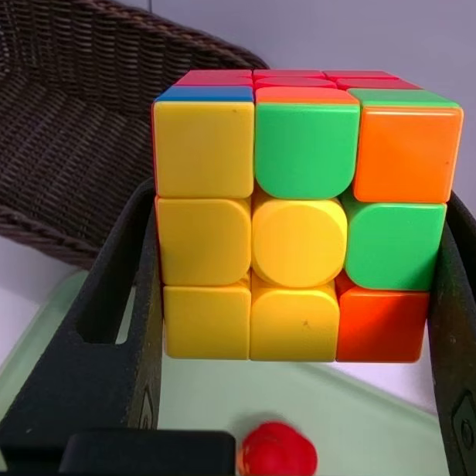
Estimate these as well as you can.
How wide do my fingers need to spread to hold the puzzle cube @ x=299, y=226? Use a full sentence. -> The width of the puzzle cube @ x=299, y=226 is 0.020 metres.
What's the camera's distance to the puzzle cube @ x=299, y=226? Use a full sentence. -> The distance from the camera to the puzzle cube @ x=299, y=226 comes out to 0.106 metres.
In the actual world, the green tray @ x=375, y=436 is how far from the puzzle cube @ x=299, y=226? Use a full sentence. -> The distance of the green tray @ x=375, y=436 from the puzzle cube @ x=299, y=226 is about 0.297 metres.
